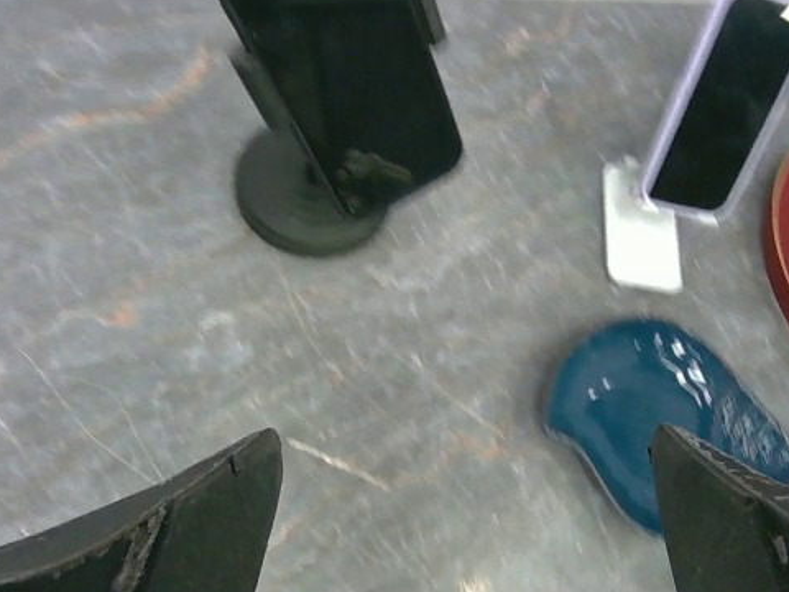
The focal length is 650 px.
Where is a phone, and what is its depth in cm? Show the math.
Location: (337, 37)
Opposite edges: (280, 93), (421, 18)
Size in pixels = sqrt((421 - 280)^2 + (93 - 18)^2) = 160 px
Actual size ≈ 7.1 cm
Distance from the camera = focal length * actual size / size in pixels = 650 * 7.1 / 160 = 28.8 cm
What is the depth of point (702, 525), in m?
0.115
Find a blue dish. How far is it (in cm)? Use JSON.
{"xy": [640, 375], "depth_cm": 48.1}
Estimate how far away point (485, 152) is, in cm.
52.7
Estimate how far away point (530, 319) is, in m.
0.488
